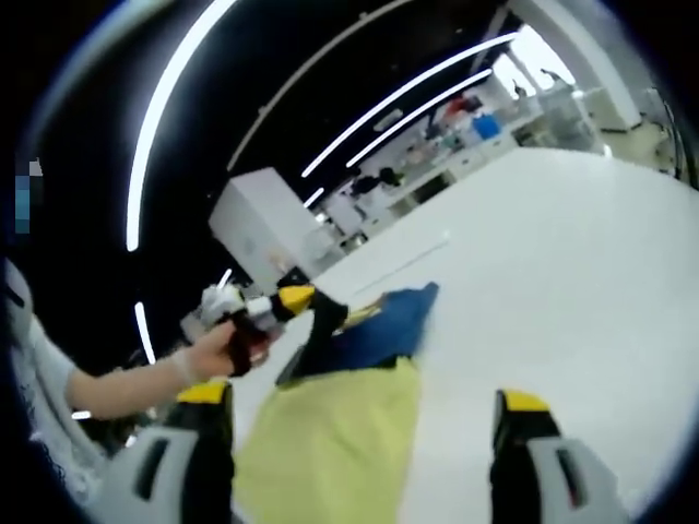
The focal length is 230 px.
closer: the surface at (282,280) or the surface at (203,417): The surface at (203,417).
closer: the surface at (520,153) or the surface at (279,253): The surface at (520,153).
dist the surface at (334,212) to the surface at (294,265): 0.92 metres.
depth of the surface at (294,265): 2.98 metres.
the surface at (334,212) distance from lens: 2.61 metres.
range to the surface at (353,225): 2.63 metres.
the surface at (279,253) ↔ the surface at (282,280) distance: 0.38 metres.
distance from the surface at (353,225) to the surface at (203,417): 2.67 metres.
